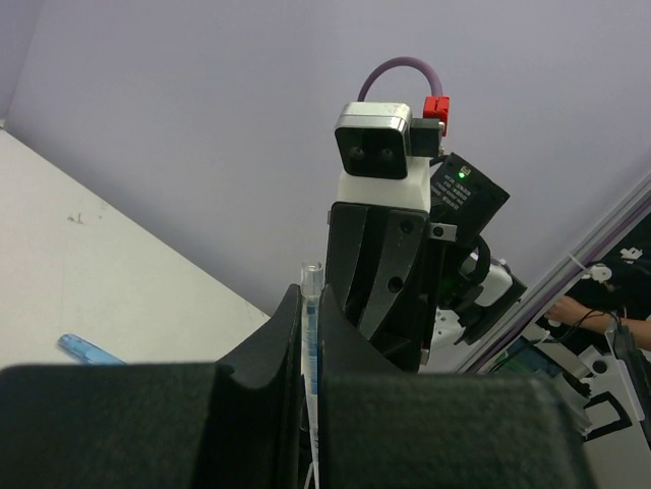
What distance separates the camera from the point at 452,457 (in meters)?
0.030

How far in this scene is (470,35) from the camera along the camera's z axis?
0.617 metres

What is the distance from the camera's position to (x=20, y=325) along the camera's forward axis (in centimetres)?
47.2

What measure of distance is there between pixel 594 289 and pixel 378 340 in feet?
2.231

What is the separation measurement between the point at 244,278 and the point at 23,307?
1.244ft

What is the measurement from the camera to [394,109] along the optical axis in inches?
8.75

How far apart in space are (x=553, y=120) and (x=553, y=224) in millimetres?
173

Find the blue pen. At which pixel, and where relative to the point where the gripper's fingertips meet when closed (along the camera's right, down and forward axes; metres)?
(310, 307), offset (0.002, -0.006, -0.027)

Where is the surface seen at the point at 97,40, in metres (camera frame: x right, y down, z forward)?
(-0.430, -0.379, 0.718)

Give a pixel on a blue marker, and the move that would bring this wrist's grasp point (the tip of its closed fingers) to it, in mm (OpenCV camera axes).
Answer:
[86, 349], offset (-294, 102, 335)

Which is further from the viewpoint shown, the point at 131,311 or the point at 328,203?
the point at 328,203

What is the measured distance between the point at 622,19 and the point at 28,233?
0.935 m

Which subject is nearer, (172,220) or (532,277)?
(532,277)

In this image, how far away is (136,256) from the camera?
0.692m

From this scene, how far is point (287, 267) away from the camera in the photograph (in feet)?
2.585

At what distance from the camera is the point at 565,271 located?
673 millimetres

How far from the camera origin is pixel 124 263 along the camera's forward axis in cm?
65.9

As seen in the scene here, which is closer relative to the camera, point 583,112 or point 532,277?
point 583,112

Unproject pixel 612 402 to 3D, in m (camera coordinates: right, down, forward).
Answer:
(1.150, 0.635, 1.603)
